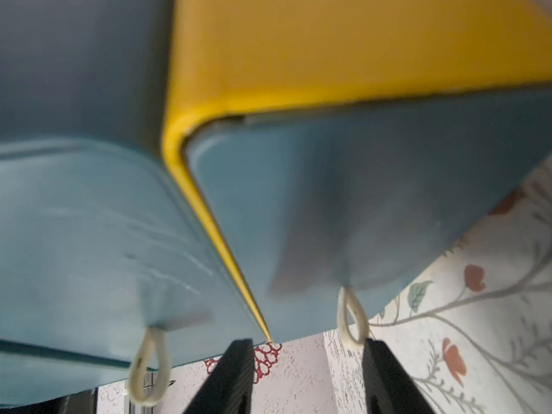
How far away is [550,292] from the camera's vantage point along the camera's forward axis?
0.063m

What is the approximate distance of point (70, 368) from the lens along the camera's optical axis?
131 millimetres

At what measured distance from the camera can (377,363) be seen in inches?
3.26

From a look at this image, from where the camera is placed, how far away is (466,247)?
0.091m

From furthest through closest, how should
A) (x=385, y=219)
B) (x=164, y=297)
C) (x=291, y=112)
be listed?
(x=164, y=297)
(x=385, y=219)
(x=291, y=112)

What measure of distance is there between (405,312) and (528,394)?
75 mm

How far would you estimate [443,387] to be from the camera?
122 mm

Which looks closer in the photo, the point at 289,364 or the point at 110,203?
the point at 110,203

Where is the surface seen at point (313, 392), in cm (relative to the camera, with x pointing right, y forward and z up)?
(8.1, 58.1, -35.2)

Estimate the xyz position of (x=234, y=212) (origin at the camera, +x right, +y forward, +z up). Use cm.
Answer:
(-0.7, 5.2, -0.1)

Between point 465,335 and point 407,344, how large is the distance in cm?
5.9

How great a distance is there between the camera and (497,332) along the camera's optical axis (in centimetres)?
8.3

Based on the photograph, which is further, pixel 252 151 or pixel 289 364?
pixel 289 364

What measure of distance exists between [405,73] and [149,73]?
1.51 inches

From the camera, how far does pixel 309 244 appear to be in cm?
6.9

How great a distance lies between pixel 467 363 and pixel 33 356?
0.511ft

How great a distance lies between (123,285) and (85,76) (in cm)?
4.9

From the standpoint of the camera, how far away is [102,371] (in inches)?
5.82

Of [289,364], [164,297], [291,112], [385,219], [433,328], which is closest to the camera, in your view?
[291,112]

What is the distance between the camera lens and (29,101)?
4.0cm

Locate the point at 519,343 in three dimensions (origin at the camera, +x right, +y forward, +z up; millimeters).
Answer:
(71, 75, -37)

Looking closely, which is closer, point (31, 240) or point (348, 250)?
point (31, 240)
